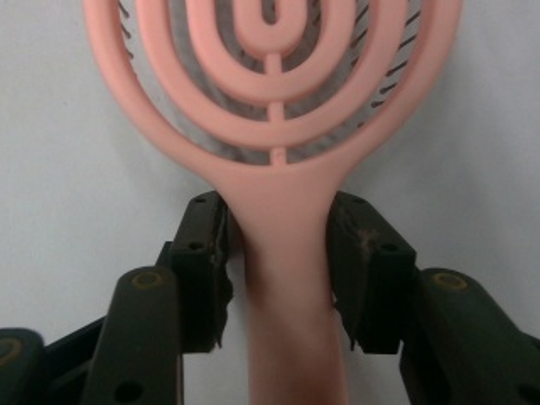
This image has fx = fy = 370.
[request] Guess how far the spot at column 211, row 172 is from the lens. Tell me briefly.
[reply] Roughly 7.3cm.
[request] Guess how far the brush seen at column 279, row 110 is from the lens. Tell me briefly.
[reply] Roughly 7.0cm.
[request] Guess how far the spot at column 147, row 194 is from the lens. Tell me briefly.
[reply] Roughly 10.7cm.
[request] Guess how far the spot at column 508, row 48 is from the lens. Tell me briefly.
[reply] Roughly 10.8cm.
[request] Guess how far the spot at column 334, row 387 is from the lens. Tell me briefly.
[reply] Roughly 8.3cm.
